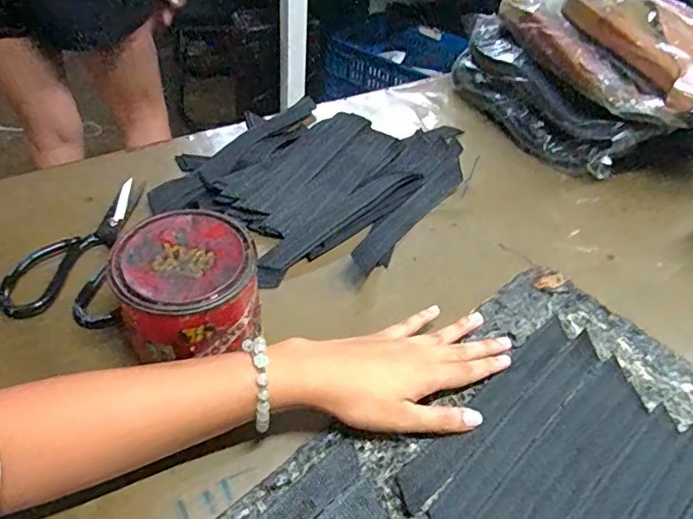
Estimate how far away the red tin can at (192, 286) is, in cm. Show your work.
Opposite edges: (183, 209), (183, 359)
Actual size ≈ 11.5 cm
Apparent size = 359 - 209 = 150 px
Focal length ≈ 550 px
Distance = focal length · actual size / apparent size = 550 · 11.5 / 150 = 42.2 cm
